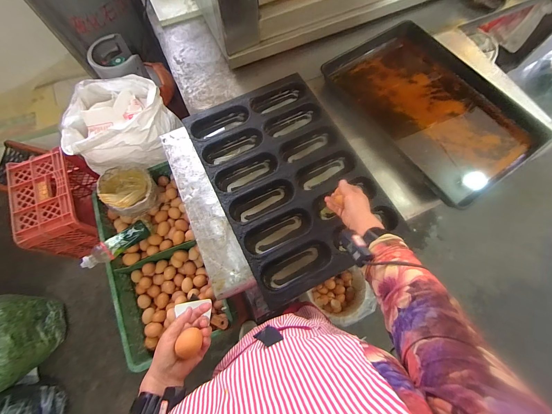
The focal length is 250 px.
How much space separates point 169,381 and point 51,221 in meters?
0.69

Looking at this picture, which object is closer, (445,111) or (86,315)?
(445,111)

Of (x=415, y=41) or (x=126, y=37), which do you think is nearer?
(x=415, y=41)

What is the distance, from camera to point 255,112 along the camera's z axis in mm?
800

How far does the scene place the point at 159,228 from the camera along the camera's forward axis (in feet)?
3.06

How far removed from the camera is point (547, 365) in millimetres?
1292

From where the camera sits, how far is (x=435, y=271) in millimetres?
1363

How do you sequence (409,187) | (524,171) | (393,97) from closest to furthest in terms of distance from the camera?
(409,187)
(393,97)
(524,171)

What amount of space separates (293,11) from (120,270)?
41.45 inches

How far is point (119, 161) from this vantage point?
3.044 feet

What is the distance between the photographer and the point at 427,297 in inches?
13.61

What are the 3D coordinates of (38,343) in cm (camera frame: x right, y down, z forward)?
(-103.9, 60.0, 111.1)

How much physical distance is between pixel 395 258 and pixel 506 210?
1.63 meters

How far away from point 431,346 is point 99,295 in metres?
1.52

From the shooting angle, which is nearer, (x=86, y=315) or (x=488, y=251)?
(x=86, y=315)

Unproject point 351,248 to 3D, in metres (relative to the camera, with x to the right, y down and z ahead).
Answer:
(0.133, 0.074, 0.448)

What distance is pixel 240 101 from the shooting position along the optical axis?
0.80 m

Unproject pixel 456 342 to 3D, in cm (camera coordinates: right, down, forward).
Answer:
(19.1, 14.4, 26.8)

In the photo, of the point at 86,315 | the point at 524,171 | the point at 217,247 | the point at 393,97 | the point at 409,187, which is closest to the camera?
the point at 217,247

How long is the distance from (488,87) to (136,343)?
4.561 ft

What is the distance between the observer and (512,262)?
1.47m

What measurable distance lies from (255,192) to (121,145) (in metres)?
0.52

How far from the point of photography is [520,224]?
1.49m
